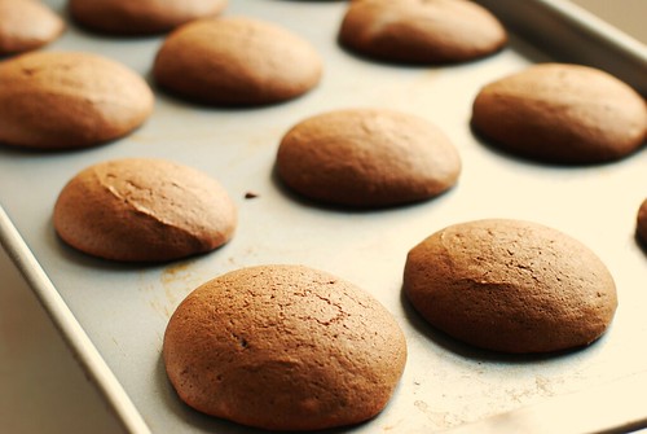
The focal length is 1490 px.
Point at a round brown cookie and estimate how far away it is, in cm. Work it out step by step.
Location: (510, 286)
Edge pixels: (404, 271), (616, 305)
Size in the image = sqrt((616 - 404)^2 + (305 - 271)^2) = 215 px
Real size: about 7.4 cm
Distance from the camera = focal length * real size / size in the image = 1490 * 7.4 / 215 = 51.3 cm
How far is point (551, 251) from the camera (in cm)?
52.0
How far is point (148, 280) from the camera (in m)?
0.542
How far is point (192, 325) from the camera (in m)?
0.488
